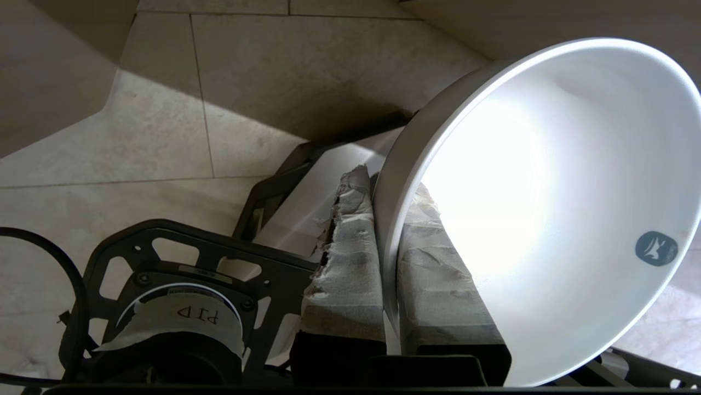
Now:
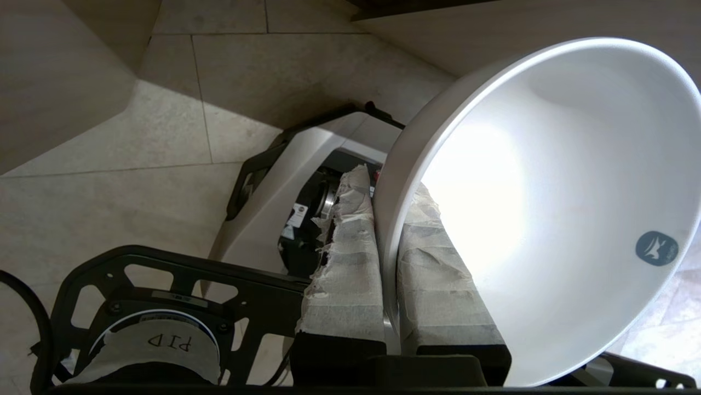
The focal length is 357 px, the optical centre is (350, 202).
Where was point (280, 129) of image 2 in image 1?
[300, 138]
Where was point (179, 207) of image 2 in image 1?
hidden
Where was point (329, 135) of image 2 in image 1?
[370, 155]
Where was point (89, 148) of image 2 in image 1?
[59, 155]
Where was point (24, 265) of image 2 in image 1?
out of view
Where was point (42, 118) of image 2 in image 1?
out of view
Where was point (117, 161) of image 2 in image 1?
[95, 172]
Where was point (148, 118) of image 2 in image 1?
[133, 120]
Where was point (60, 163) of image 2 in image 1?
[22, 173]
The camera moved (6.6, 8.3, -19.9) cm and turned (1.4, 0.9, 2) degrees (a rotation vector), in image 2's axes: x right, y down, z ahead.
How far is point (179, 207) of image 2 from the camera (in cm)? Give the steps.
Same point in image 1: hidden, so can't triangulate
Depth ≈ 102.6 cm
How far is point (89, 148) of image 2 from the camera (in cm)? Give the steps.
Same point in image 1: (59, 155)
Lens distortion: small
Without the rotation = (59, 155) rotated by (-1.4, -0.9, -2) degrees = (49, 174)
Disparity in x = 49 - 89 = -40 px
Pixels from centre = 49 - 350 = -301 px
Depth = (focal length · move right - pixels from centre · move ahead) / disparity = (357 · 6.6 - (-301) · (-19.9)) / (-40) = (2356.2 - 5989.9) / (-40) = -3633.7 / (-40) = 90.8 cm
